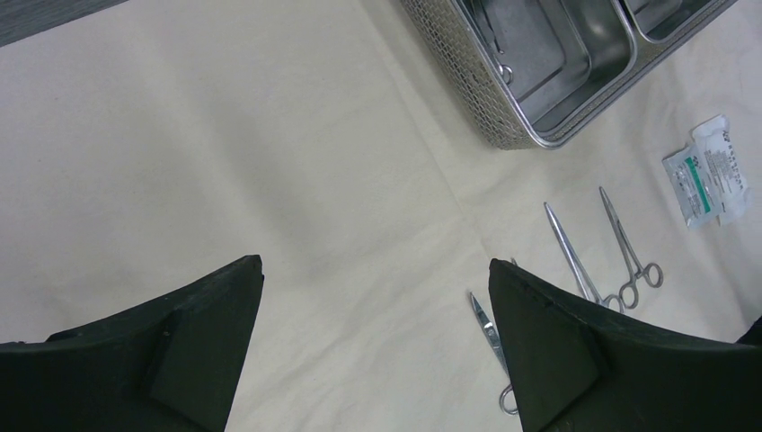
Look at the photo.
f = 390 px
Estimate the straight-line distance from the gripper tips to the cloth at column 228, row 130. 0.201 m
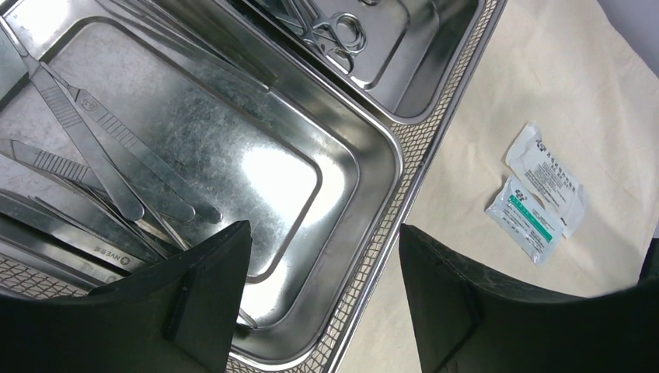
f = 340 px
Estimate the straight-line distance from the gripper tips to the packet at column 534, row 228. 0.280 m
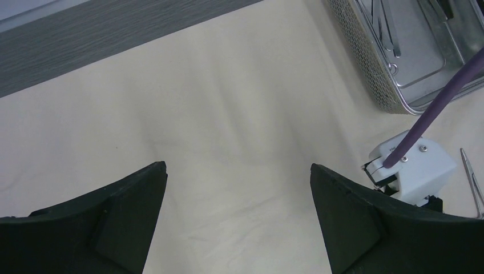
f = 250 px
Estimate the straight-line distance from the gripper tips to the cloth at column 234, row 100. 0.247 m
